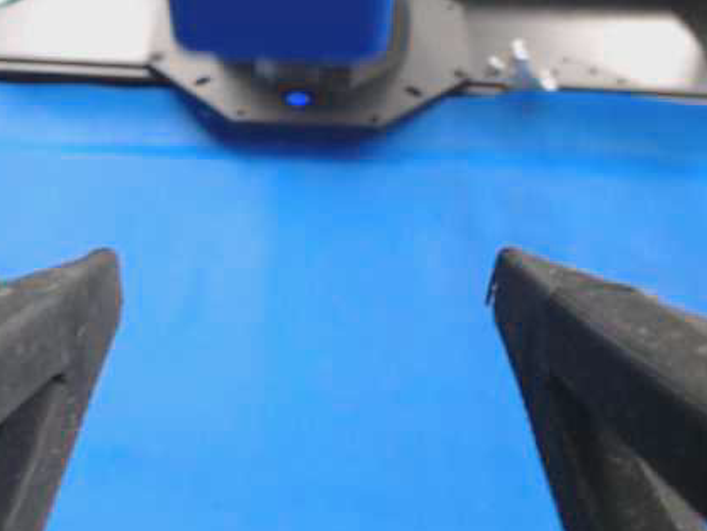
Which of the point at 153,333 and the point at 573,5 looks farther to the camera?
the point at 573,5

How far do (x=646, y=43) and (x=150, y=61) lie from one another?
35.3 cm

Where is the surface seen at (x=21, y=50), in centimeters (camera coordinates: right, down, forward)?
(-22.4, -14.5, 71.1)

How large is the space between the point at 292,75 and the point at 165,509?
0.943 ft

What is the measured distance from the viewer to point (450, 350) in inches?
21.46

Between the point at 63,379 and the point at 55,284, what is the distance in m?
0.013

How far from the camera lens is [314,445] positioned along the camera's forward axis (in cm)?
49.6

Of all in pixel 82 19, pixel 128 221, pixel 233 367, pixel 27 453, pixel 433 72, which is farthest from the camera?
pixel 82 19

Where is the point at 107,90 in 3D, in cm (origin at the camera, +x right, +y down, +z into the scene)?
(-15.3, -10.9, 66.3)

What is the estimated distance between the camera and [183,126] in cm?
64.8

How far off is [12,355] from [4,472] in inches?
0.76

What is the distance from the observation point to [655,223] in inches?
24.67

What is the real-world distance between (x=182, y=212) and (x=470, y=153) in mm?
178

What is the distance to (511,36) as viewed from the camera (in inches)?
30.04

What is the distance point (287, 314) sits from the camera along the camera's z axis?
55.3 centimetres

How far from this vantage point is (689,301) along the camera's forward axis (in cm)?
58.4

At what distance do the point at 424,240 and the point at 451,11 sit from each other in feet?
0.670

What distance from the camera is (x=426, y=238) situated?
602 millimetres

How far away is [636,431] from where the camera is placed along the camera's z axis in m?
0.112

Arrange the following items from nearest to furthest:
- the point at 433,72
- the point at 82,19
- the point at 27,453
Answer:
the point at 27,453
the point at 433,72
the point at 82,19

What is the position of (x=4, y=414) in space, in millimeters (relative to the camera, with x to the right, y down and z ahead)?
(-40, 17, 122)

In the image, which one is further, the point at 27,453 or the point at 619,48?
the point at 619,48

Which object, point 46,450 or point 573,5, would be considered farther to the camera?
point 573,5
